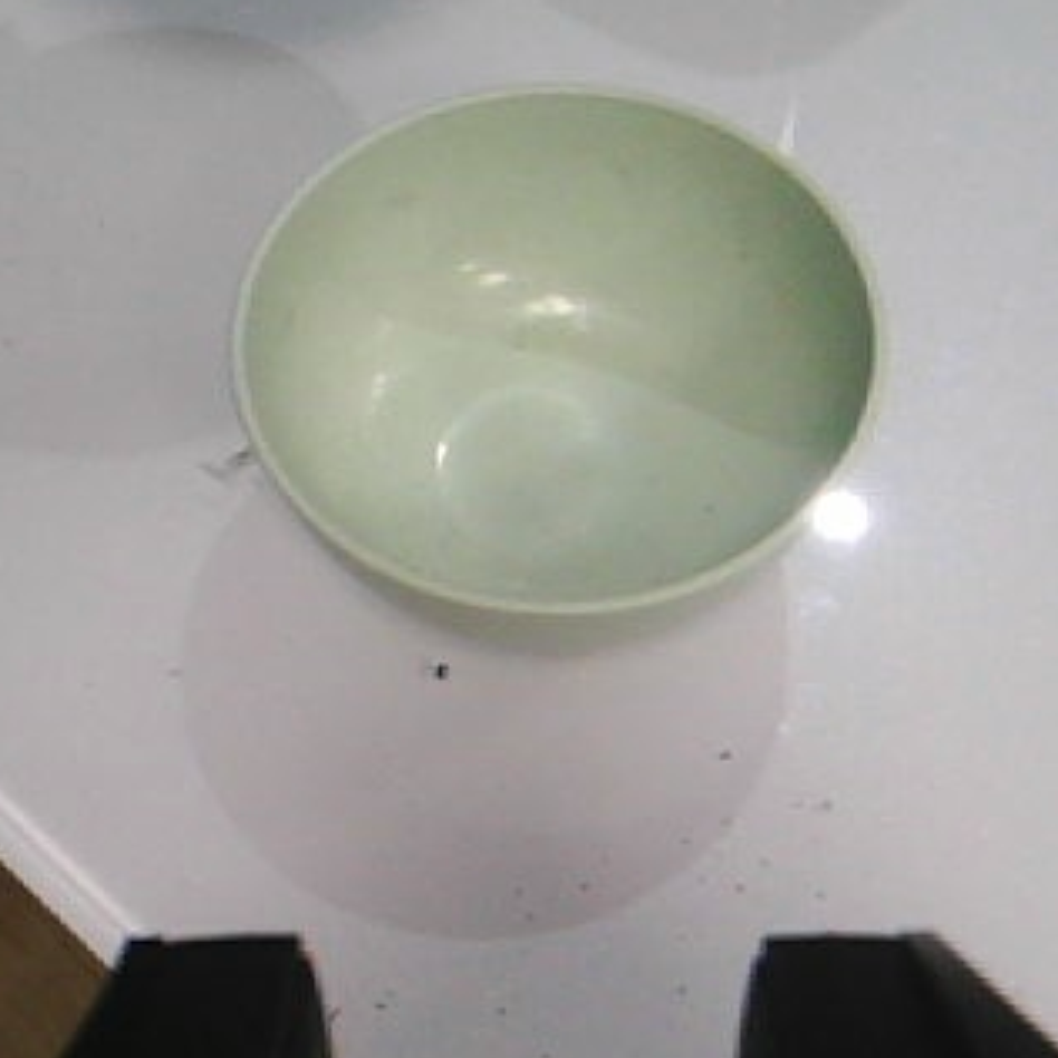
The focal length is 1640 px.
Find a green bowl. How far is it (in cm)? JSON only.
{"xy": [560, 336], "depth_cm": 38.9}
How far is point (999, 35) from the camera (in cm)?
46.1
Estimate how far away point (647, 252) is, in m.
0.378
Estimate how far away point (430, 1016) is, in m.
0.331
